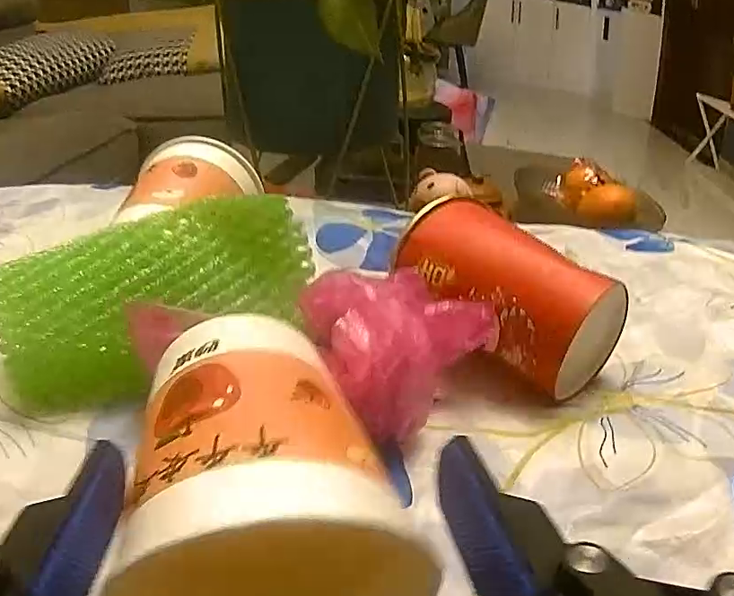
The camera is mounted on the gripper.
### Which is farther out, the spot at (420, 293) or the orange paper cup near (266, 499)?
the spot at (420, 293)

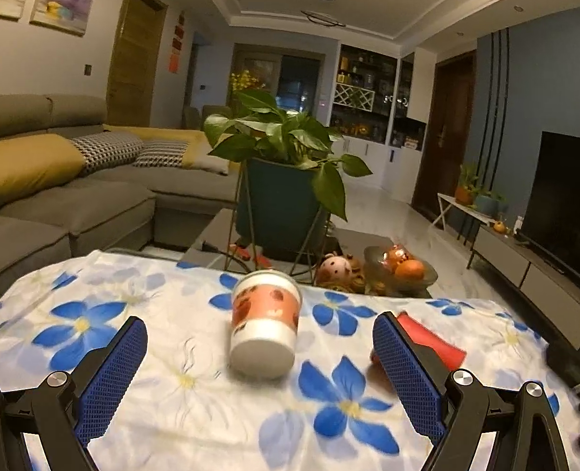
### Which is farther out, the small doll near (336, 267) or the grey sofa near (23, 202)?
the grey sofa

